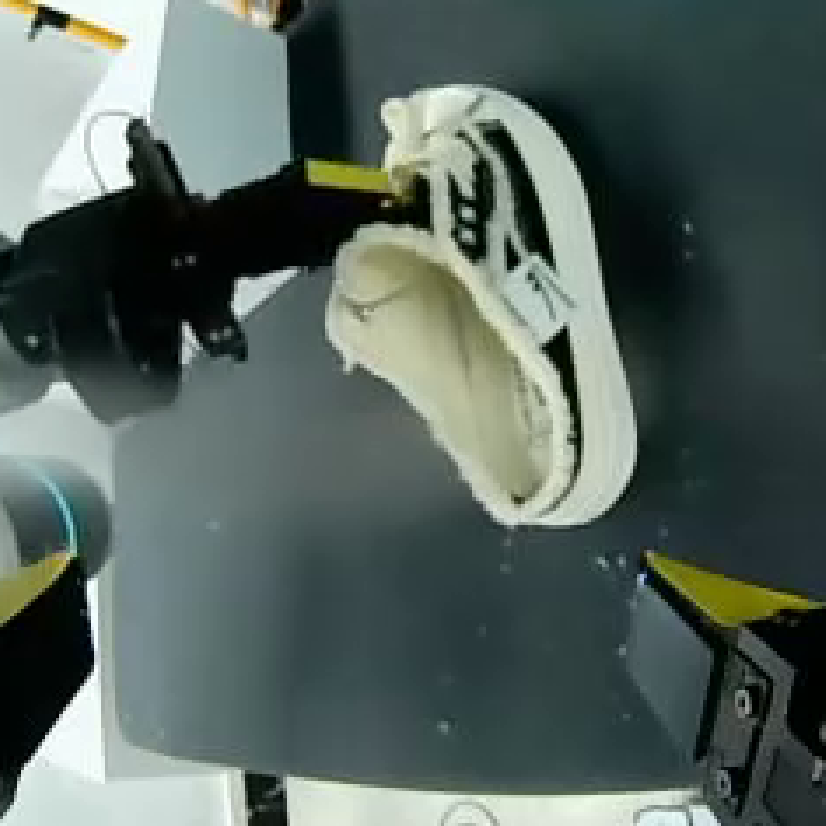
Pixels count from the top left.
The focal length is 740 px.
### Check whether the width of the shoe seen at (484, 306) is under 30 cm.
yes

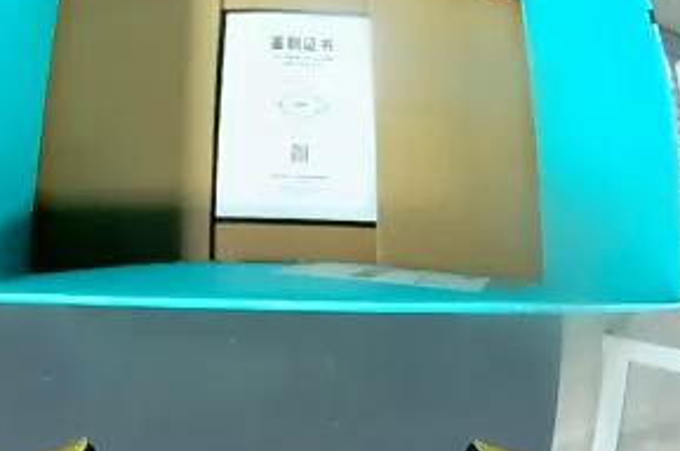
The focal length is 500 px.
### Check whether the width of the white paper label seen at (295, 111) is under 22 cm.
yes

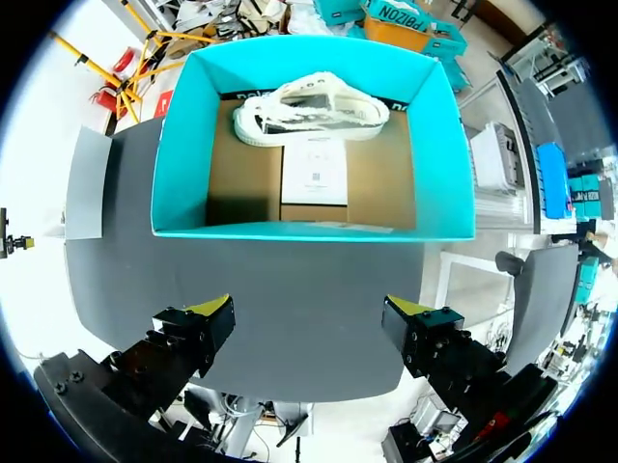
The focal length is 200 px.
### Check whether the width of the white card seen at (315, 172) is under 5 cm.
no

